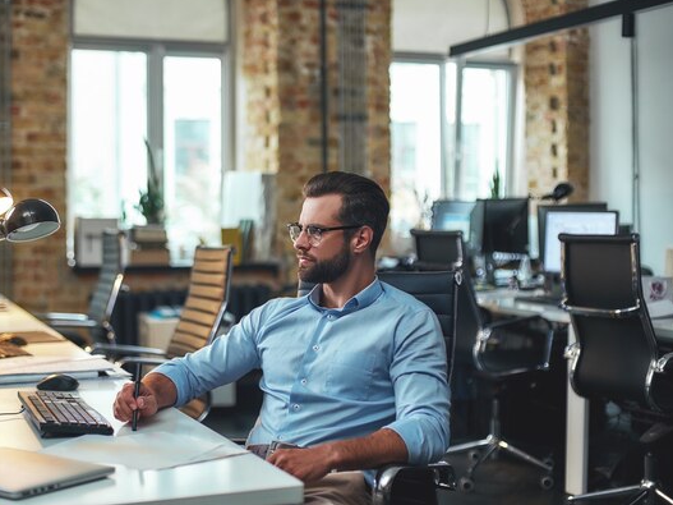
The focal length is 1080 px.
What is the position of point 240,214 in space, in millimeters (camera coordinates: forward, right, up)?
(7269, -643, 257)

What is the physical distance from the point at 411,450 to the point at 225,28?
5880mm

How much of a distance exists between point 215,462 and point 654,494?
2.71 meters

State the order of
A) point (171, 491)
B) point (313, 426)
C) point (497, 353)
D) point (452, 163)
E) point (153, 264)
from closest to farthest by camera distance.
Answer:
point (171, 491) < point (313, 426) < point (497, 353) < point (153, 264) < point (452, 163)

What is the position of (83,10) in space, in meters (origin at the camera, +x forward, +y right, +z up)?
(7.27, -1.70, 1.63)

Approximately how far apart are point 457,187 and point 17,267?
3.44 meters

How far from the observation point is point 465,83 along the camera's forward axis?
8591 millimetres

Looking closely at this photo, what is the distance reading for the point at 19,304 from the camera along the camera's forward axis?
6645mm

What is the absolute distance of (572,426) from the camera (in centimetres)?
461

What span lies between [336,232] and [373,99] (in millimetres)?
5232

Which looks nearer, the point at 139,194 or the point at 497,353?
the point at 497,353

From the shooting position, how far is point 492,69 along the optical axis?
343 inches

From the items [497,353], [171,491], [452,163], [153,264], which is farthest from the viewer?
[452,163]

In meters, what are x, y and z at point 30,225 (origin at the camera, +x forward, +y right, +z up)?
(2.72, -0.77, 0.07)

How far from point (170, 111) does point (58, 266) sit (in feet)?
4.69

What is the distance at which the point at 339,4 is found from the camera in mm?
7429

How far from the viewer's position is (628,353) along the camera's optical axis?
4173mm

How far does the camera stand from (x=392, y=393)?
247 cm

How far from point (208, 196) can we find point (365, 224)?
204 inches

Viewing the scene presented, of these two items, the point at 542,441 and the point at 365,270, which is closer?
the point at 365,270

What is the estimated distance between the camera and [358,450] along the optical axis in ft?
7.04

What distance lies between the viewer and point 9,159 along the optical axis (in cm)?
654

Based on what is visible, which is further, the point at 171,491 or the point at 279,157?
the point at 279,157
